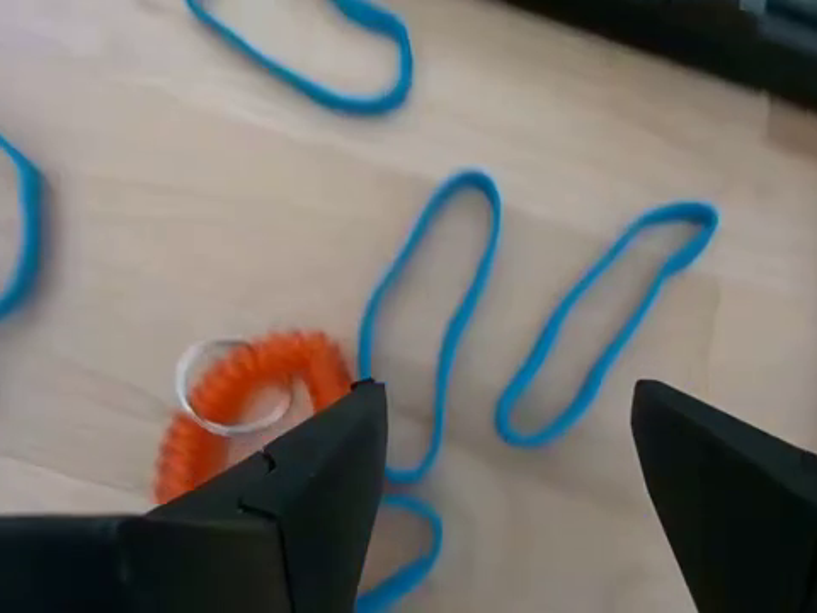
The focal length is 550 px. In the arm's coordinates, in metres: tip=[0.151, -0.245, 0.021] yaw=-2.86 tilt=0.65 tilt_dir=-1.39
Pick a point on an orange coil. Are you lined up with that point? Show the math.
Orange coil: at (244, 401)
Spot straight below the gripper: (493, 413)
Gap right in the image ≈ -0.057 m
Gap up in the image ≈ 0.002 m
Image right, in the arm's axes = (cos(yaw), sin(yaw)) = (cos(-2.86), sin(-2.86)) = (-0.961, -0.278)
Image up, in the arm's axes = (-sin(yaw), cos(yaw)) = (0.278, -0.961)
Move = gap right × image right + gap up × image up = -0.057 × (-0.961, -0.278) + 0.002 × (0.278, -0.961) = (0.055, 0.014) m
Target = tip + move = (0.151, -0.245) + (0.055, 0.014) = (0.206, -0.231) m
Distance to move = √(0.055² + 0.014²) = 0.057 m
Lined up (within 0.02 m)? 0.057 ≥ 0.02, so no
